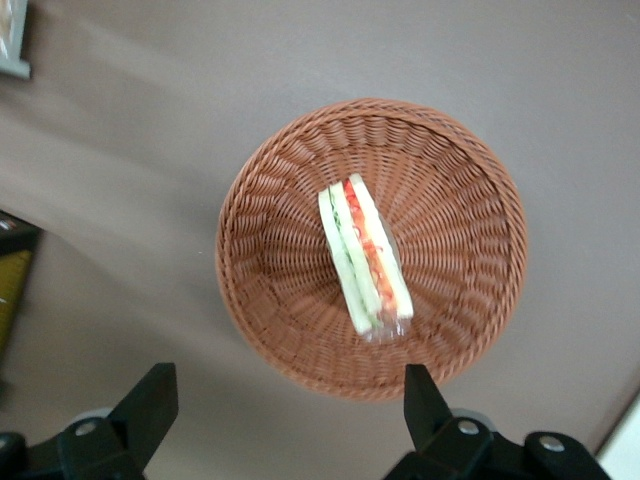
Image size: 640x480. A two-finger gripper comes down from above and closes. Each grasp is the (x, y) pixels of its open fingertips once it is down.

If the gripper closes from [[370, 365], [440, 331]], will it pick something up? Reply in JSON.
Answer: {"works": false, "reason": "misses"}

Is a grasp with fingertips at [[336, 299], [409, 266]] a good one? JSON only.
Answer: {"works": true}

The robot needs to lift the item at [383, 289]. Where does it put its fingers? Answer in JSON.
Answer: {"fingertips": [[321, 296], [420, 254]]}

